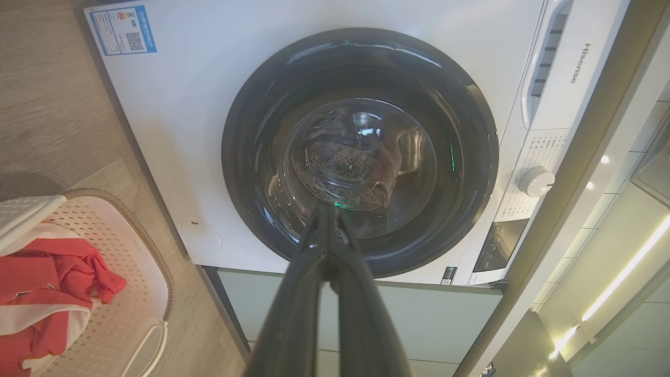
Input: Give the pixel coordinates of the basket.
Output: (126, 272)
